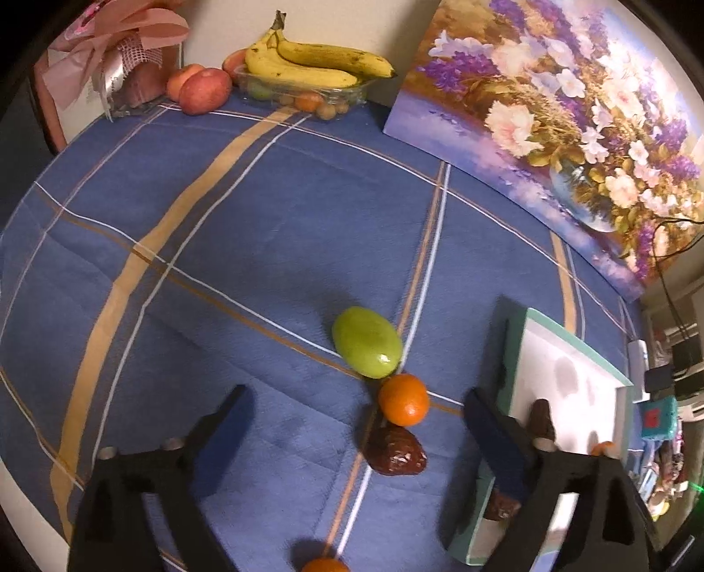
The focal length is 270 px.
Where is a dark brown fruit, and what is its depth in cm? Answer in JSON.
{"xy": [394, 451], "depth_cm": 14.8}
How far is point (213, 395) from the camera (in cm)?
15.8
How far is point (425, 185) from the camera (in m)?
0.275
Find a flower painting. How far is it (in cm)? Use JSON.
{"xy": [529, 130], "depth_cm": 23.4}
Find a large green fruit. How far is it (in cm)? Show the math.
Position in the image: (368, 342)
Edge pixels: (340, 314), (394, 369)
Size in the image = sqrt((394 - 340)**2 + (369 - 314)**2) = 77 px
True size ~ 4.9 cm
Distance from the camera = focal length * true size / size in the image = 270 * 4.9 / 77 = 17.2 cm
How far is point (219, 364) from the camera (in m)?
0.166
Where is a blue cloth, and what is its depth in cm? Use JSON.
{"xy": [321, 219], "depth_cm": 22.6}
